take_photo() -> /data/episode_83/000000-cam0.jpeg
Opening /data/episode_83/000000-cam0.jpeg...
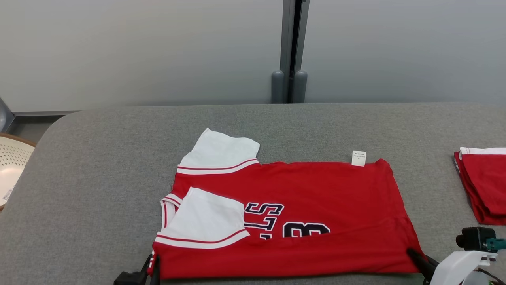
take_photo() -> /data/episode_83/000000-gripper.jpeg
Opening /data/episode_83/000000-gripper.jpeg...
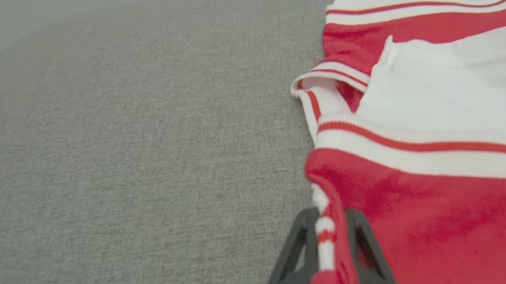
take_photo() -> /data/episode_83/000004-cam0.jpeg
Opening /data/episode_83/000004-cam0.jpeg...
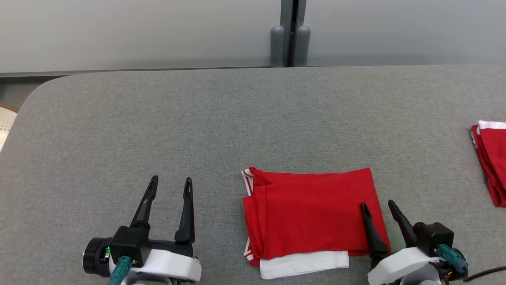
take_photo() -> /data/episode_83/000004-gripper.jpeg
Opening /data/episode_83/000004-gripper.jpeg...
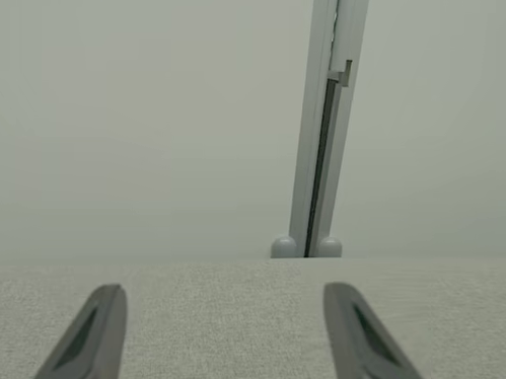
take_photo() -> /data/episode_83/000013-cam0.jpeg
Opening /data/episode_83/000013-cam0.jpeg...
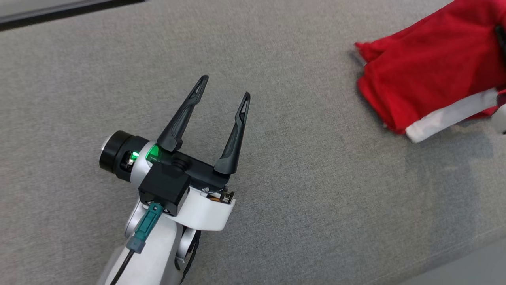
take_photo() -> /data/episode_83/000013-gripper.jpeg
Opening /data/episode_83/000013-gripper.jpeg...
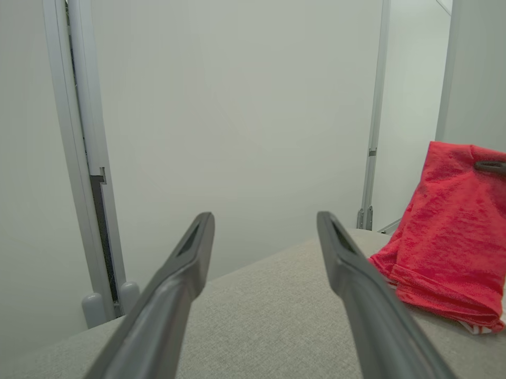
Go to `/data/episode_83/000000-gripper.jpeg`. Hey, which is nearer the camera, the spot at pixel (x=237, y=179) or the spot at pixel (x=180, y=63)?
The spot at pixel (x=237, y=179), I think.
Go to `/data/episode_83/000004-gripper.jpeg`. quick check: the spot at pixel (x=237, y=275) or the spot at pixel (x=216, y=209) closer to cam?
Looks like the spot at pixel (x=237, y=275).
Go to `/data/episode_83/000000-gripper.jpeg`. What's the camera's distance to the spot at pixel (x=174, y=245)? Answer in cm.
15.5 cm from the camera.
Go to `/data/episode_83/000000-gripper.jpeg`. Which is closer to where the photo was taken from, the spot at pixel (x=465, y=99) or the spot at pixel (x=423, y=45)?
The spot at pixel (x=465, y=99) is in front.
